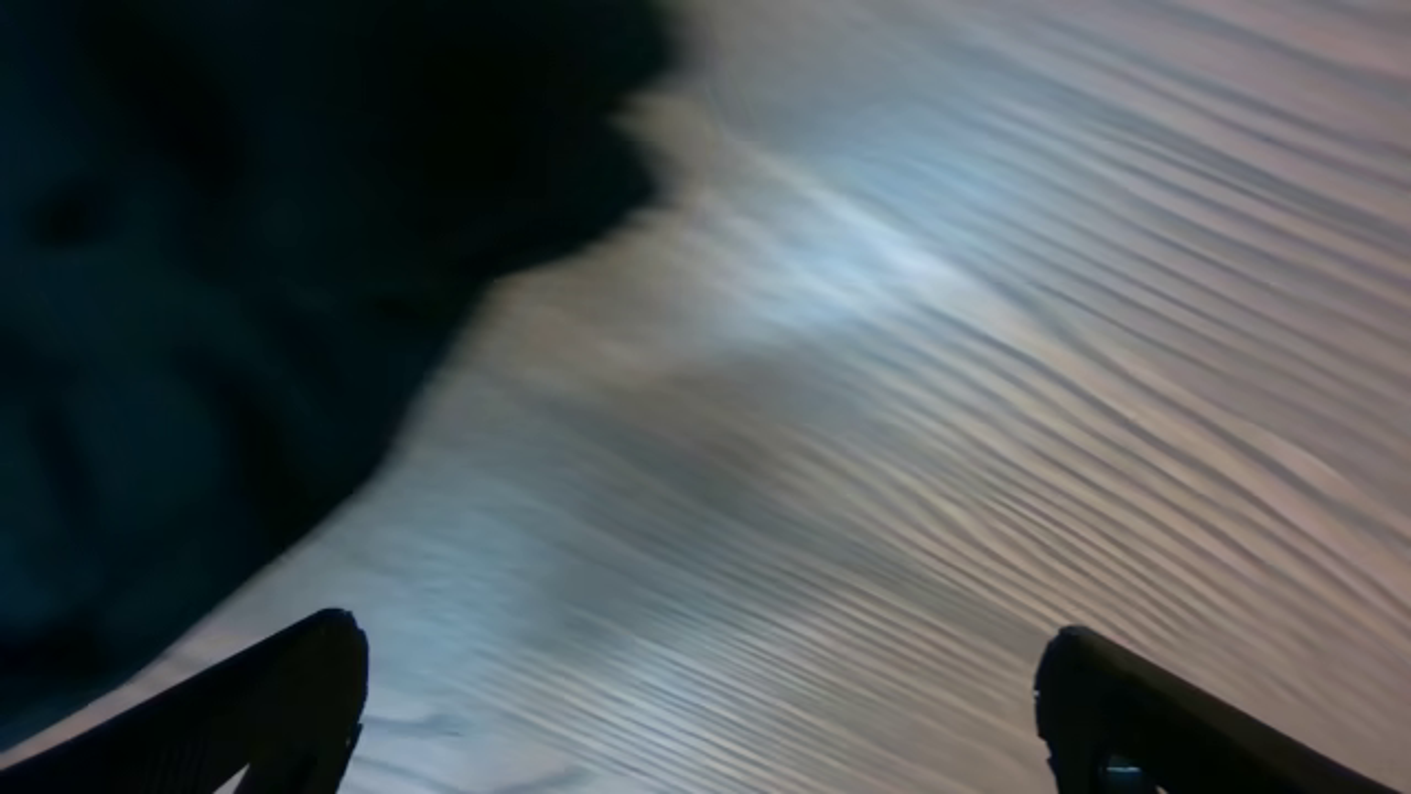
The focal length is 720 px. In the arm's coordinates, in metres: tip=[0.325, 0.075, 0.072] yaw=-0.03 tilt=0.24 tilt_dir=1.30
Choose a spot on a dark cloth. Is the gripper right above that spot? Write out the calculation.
Dark cloth: at (292, 164)
Going straight down, the gripper lands at: (684, 465)
Error right in the picture ≈ -0.083 m
Error up in the picture ≈ 0.068 m
Picture right, in the arm's axes = (cos(yaw), sin(yaw)) = (cos(-0.03), sin(-0.03)) = (1.000, -0.030)
Picture up, in the arm's axes = (-sin(yaw), cos(yaw)) = (0.030, 1.000)
Move = error right · picture right + error up · picture up = -0.083 · (1.000, -0.030) + 0.068 · (0.030, 1.000) = (-0.081, 0.070) m
Target = tip + move = (0.325, 0.075) + (-0.081, 0.070) = (0.244, 0.145) m
Distance to move = √((-0.081)² + 0.070²) = 0.107 m
Lined up (within 0.02 m)? 0.107 ≥ 0.02, so no
